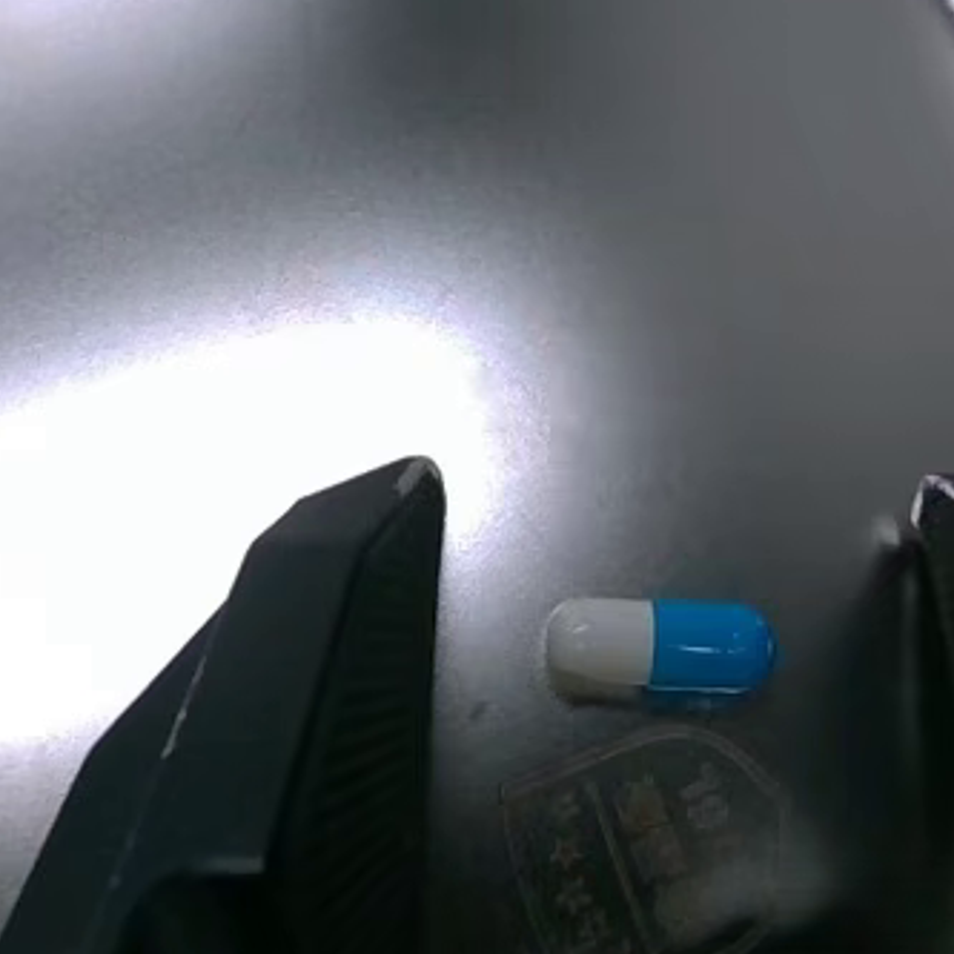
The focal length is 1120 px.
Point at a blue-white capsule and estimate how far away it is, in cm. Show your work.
Position in the image: (611, 646)
Opposite edges: (545, 648), (774, 648)
Apparent size = 774 − 545 = 229 px
Actual size ≈ 2.0 cm
Distance from the camera = focal length × actual size ÷ apparent size = 1120 × 2.0 ÷ 229 = 9.8 cm
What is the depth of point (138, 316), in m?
0.107
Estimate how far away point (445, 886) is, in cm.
9.0
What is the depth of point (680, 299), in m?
0.114
